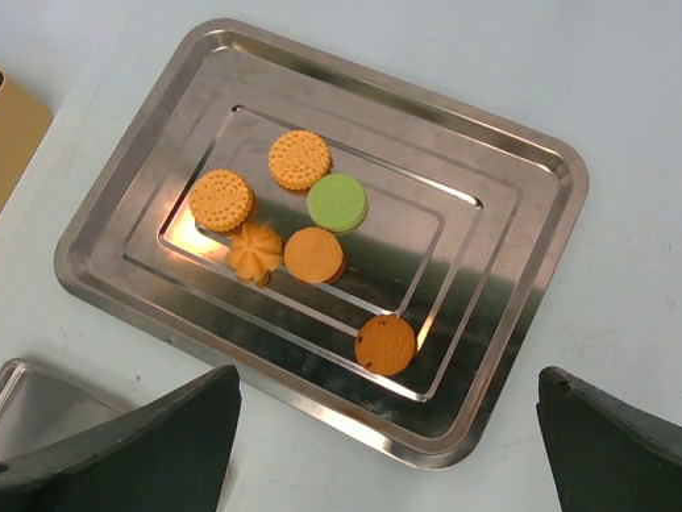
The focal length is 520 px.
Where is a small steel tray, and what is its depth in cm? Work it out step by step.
Pixel: (477, 196)
Edges: (123, 140), (529, 322)
Size in the image = sqrt((529 - 123)^2 + (322 - 140)^2) = 445 px
True size ≈ 34.6 cm
Depth = focal length * true size / size in the image = 520 * 34.6 / 445 = 40.4 cm
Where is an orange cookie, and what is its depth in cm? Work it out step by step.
Pixel: (386, 342)
Edges: (368, 370), (402, 320)
Size in the image = sqrt((402 - 368)^2 + (370 - 320)^2) = 60 px
True size ≈ 4.2 cm
Depth = focal length * true size / size in the image = 520 * 4.2 / 60 = 36.4 cm
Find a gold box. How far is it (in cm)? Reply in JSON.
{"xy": [5, 138], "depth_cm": 39.6}
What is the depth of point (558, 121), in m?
0.394
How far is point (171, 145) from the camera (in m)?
0.414
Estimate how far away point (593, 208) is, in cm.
37.7
